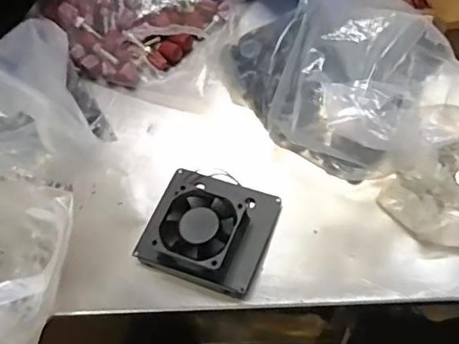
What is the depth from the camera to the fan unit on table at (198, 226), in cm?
41.2
